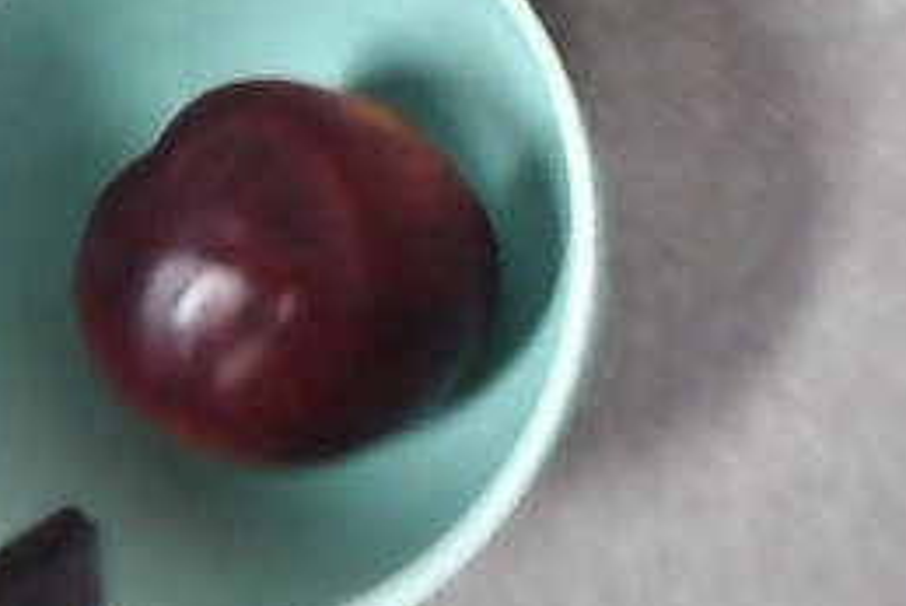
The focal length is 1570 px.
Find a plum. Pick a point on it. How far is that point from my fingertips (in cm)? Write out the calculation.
Where the fingertips would meet: pixel (554, 556), depth ≈ 12.3 cm
Plum: pixel (285, 288), depth ≈ 22.7 cm
Ahead = object depth - fingertip depth = 22.7 - 12.3 = 10.4 cm
Right of the fingertips ≈ -3.8 cm
Down from the fingertips ≈ -1.4 cm
Straight-line distance = sqrt(ahead^2 + right^2 + down^2) = sqrt(10.4^2 + (-3.8)^2 + (-1.4)^2) = 11.2 cm
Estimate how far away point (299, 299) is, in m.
0.227
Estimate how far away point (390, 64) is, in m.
0.279
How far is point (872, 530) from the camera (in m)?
0.253
